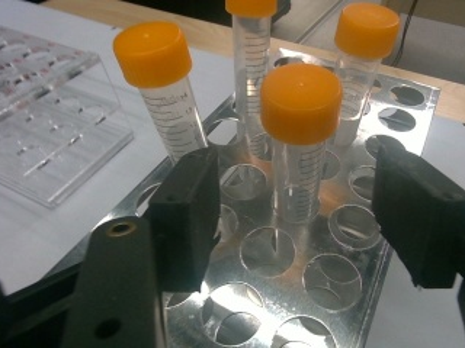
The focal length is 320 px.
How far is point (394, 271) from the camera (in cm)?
18.3
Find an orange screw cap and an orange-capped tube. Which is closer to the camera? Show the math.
Orange screw cap: pixel (368, 26), depth ≈ 10.4 cm
Orange-capped tube: pixel (301, 87), depth ≈ 7.8 cm
Comparison: 7.8 < 10.4
Closer to the camera: orange-capped tube
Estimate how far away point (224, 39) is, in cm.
40.8
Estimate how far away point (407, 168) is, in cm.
8.6
